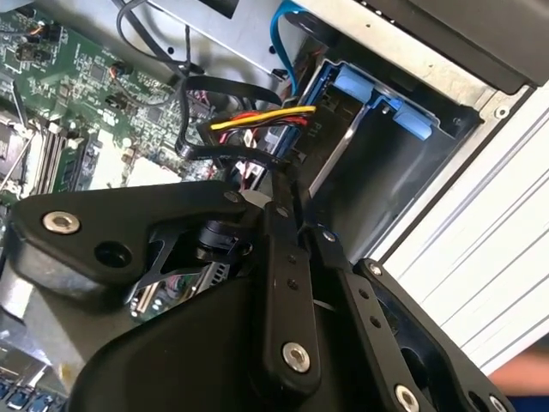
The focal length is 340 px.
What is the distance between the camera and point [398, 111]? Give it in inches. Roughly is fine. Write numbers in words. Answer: Six inches.
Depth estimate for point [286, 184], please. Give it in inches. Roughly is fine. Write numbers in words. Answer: Six inches.
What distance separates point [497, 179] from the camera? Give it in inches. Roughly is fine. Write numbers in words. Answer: Twelve inches.
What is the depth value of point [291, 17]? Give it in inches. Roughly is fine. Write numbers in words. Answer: Six inches.
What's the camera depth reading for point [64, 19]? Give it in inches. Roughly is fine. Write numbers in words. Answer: Twelve inches.
